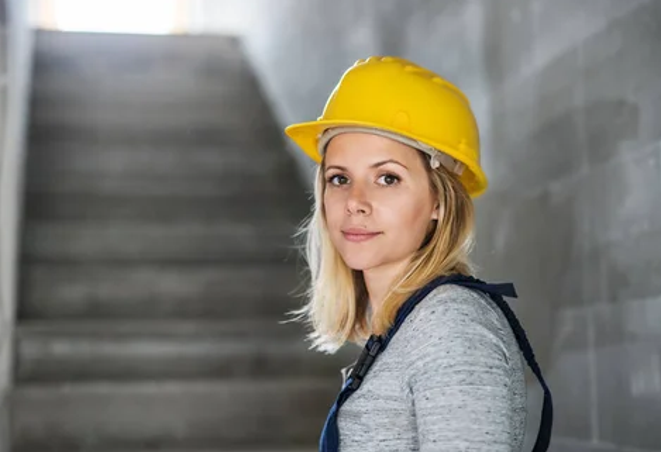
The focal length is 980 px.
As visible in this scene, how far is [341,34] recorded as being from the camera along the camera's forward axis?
4.01 metres

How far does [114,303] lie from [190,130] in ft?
4.56

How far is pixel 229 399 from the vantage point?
3142mm

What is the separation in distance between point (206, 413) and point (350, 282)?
1.62 m

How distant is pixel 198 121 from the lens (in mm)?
4865

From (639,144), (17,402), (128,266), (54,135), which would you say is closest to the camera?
(639,144)

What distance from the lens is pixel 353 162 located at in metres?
1.43

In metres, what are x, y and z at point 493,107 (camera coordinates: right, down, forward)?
(0.41, -0.30, 2.50)

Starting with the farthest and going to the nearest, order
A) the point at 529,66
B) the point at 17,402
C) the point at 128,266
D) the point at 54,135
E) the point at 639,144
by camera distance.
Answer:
the point at 54,135, the point at 128,266, the point at 17,402, the point at 529,66, the point at 639,144

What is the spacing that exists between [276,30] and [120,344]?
2.40m

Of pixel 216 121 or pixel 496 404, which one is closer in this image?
pixel 496 404

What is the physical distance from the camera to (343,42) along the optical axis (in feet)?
13.0

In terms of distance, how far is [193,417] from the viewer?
3111mm

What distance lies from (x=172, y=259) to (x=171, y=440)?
3.25ft

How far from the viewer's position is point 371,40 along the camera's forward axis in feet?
11.9

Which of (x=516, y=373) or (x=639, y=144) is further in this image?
(x=639, y=144)

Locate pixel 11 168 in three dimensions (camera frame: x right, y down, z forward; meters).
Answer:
(-1.04, -0.19, 3.17)

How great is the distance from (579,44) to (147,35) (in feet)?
12.9

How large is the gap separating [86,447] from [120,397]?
0.60 feet

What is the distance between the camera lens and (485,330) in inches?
46.6

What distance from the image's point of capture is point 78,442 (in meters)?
3.04

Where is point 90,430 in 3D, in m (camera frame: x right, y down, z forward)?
(-0.75, 0.64, 3.05)

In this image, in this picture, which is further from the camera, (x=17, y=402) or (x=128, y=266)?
(x=128, y=266)
